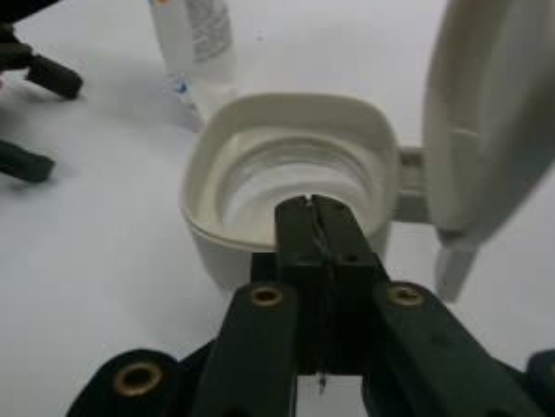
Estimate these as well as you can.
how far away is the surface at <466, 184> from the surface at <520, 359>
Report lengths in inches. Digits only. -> 5.2
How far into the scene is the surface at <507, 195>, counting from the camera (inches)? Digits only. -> 3.7
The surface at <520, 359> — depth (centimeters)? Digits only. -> 19.7
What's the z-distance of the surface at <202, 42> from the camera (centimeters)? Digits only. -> 26.0
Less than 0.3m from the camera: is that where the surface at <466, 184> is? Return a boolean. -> True
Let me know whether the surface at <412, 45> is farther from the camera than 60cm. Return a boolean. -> False
